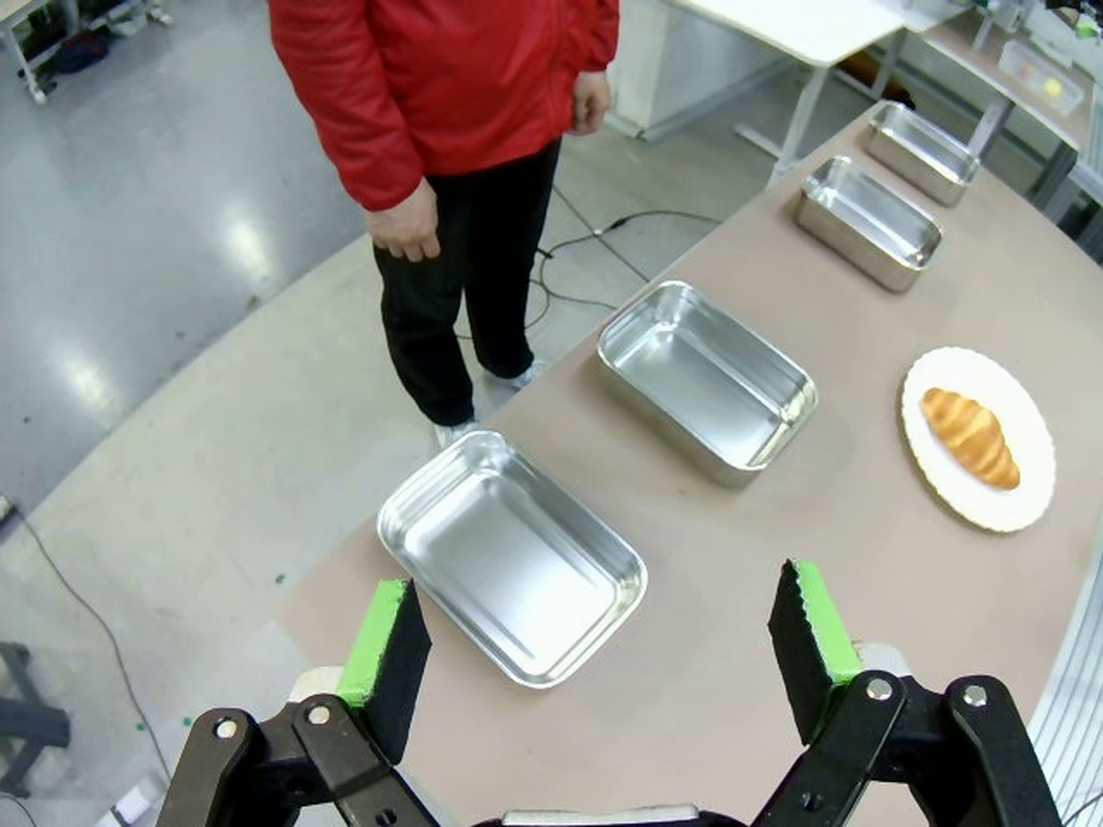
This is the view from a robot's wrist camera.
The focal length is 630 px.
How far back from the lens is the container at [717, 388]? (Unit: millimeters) 584mm.
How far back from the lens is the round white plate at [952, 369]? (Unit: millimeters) 604mm.
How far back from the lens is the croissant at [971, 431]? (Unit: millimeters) 532mm.
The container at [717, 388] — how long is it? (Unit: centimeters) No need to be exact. 19cm.
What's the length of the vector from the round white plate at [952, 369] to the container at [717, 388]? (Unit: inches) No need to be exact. 12in.
